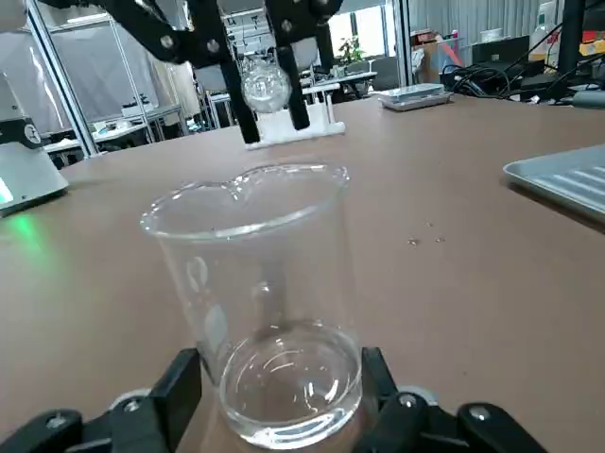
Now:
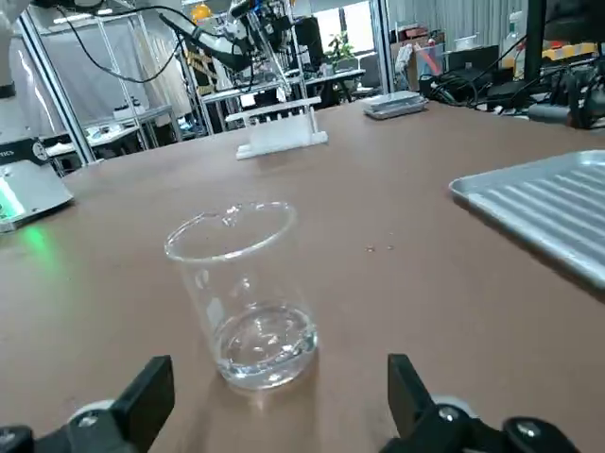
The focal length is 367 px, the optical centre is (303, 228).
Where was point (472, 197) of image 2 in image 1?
[536, 182]
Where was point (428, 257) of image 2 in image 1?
[493, 251]
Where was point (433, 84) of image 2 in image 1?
[457, 77]
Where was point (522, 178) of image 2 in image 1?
[592, 163]
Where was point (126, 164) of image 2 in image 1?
[129, 156]
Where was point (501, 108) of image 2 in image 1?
[538, 98]
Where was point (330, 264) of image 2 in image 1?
[364, 259]
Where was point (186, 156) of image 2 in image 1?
[193, 147]
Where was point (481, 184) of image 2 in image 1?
[543, 168]
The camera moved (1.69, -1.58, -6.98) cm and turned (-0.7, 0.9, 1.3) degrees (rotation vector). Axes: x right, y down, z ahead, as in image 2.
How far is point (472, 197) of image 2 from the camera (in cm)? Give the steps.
Match in image 1: (536, 182)
Lens distortion: small
With the camera's turn undone = (536, 182) rotated by (0.7, -0.9, -1.3) degrees = (527, 173)
Parallax in x = 527 - 472 = 55 px
Pixels from centre = 527 - 303 = 224 px
Depth = (focal length × move right - pixels from centre × move ahead) / parallax = (367 × 1.69 - 224 × (-6.98)) / 55 = (620.23 - (-1563.52)) / 55 = 2183.75 / 55 = 39.7 cm
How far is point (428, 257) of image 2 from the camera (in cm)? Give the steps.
Match in image 1: (493, 251)
Lens distortion: small
With the camera's turn undone = (493, 251) rotated by (0.7, -0.9, -1.3) degrees = (486, 242)
Parallax in x = 486 - 428 = 58 px
Pixels from centre = 486 - 303 = 183 px
Depth = (focal length × move right - pixels from centre × move ahead) / parallax = (367 × 1.69 - 183 × (-6.98)) / 58 = (620.23 - (-1277.34)) / 58 = 1897.57 / 58 = 32.7 cm
